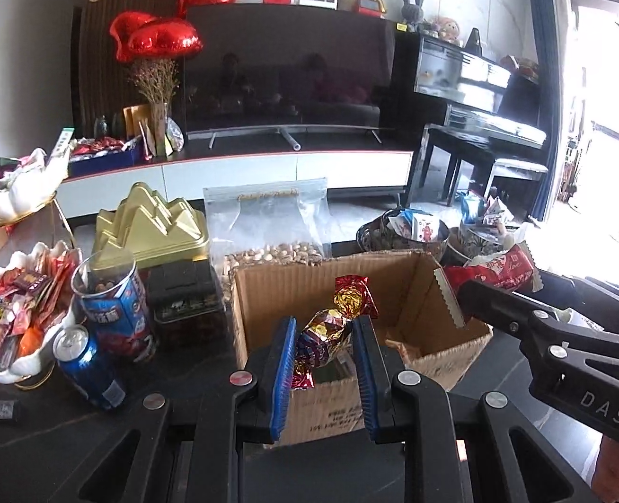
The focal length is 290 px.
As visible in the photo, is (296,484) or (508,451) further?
(296,484)

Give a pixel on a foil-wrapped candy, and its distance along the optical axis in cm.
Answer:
(325,339), 12.1 cm

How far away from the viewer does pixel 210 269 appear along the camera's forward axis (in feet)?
1.34

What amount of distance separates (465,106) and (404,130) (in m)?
0.43

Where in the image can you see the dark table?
(43, 440)

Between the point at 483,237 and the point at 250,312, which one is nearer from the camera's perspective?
the point at 250,312

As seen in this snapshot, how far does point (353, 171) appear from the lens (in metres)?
1.48

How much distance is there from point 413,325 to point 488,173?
156.6 cm

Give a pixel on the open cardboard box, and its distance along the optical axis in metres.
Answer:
(271, 298), 0.331 metres

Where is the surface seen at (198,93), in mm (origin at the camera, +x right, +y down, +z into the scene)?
(-591, -820, 1279)

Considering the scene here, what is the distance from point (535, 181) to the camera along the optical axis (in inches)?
66.29

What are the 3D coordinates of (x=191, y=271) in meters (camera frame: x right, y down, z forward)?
(-0.172, 0.029, 0.398)

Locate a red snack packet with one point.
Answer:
(502, 270)

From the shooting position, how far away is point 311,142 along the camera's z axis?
1.47 meters

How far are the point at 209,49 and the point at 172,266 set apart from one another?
1.33 m

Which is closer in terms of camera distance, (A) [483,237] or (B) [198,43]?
(A) [483,237]

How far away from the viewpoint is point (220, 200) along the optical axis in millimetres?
438

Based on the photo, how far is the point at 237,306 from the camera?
0.931ft

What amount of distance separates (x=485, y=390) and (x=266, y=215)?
44.1 cm

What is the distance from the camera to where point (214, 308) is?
0.38 meters

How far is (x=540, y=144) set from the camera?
1.57 meters
